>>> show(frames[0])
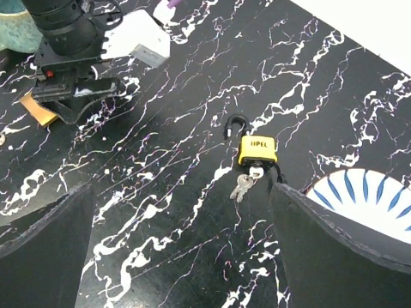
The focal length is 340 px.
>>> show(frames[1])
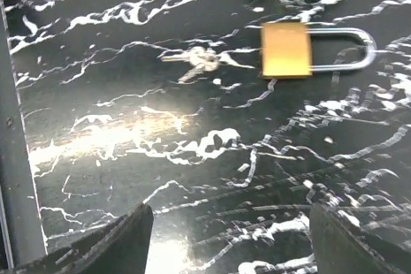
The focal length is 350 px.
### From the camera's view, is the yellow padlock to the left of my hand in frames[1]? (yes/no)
no

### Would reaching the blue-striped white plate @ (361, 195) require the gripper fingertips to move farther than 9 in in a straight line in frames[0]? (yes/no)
yes

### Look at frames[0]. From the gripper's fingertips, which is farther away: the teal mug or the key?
the teal mug

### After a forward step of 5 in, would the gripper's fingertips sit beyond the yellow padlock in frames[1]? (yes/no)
no

